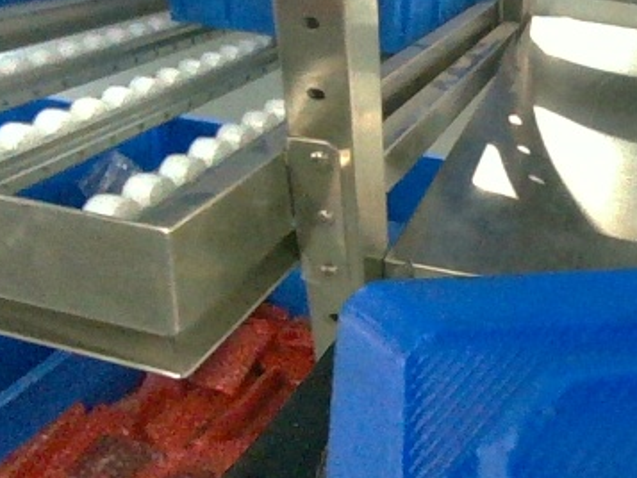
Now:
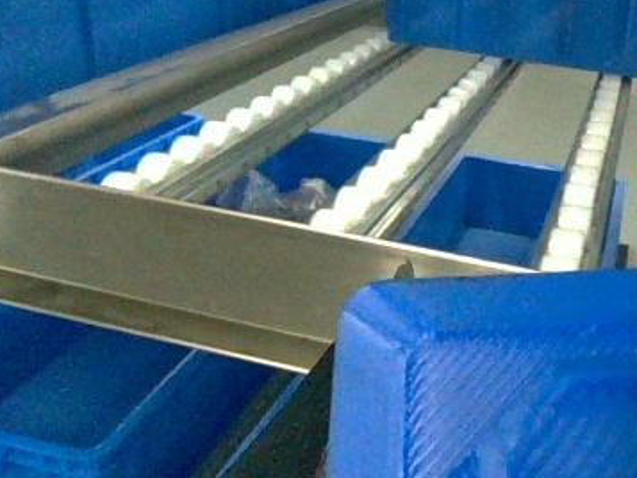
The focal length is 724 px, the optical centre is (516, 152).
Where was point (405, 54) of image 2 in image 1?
[199, 35]
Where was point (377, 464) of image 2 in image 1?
on the gripper
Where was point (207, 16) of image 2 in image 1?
out of view
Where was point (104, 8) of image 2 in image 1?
out of view
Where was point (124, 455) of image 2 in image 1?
out of view
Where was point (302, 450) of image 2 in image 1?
on the gripper
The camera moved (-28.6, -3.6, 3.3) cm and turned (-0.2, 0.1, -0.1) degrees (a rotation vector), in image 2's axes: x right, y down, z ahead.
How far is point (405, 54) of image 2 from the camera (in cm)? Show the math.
Match in image 1: (199, 35)
Lens distortion: small
With the camera's turn undone = (199, 35) rotated by (0.2, -0.1, 0.1) degrees = (198, 32)
Shift in x = 198 - 405 = -207 px
Pixels from centre = 198 - 516 = -318 px
Depth = (focal length * move right - pixels from centre * move ahead) / shift = (724 * (-28.6) - (-318) * 3.3) / (-207) = (-20706.4 - (-1049.4)) / (-207) = -19657 / (-207) = 95.0 cm
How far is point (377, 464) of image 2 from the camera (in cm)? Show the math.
Match in image 1: it moves with the camera, so can't triangulate
Depth by eye ~ 6.7 cm
